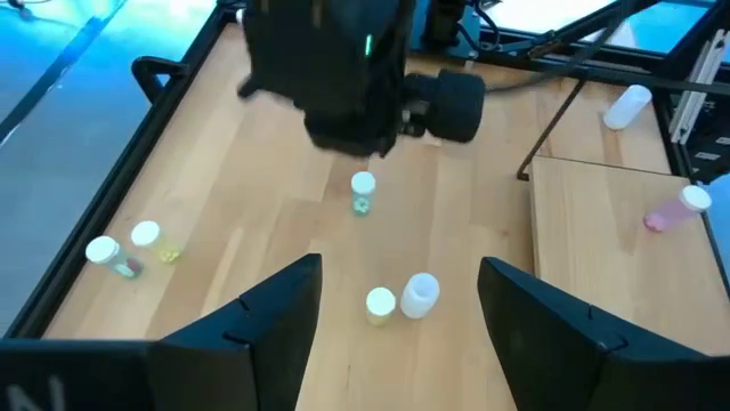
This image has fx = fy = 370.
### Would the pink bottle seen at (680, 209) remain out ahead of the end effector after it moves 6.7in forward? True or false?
true

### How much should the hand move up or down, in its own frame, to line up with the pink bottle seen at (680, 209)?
down 7.6cm

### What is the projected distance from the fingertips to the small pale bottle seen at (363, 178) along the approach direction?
30.4cm

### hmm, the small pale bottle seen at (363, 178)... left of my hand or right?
left

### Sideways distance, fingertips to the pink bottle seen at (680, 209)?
right 31.6cm

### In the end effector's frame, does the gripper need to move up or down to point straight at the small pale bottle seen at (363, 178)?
down

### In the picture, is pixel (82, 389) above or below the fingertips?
below

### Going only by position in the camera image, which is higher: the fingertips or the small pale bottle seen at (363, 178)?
the small pale bottle seen at (363, 178)

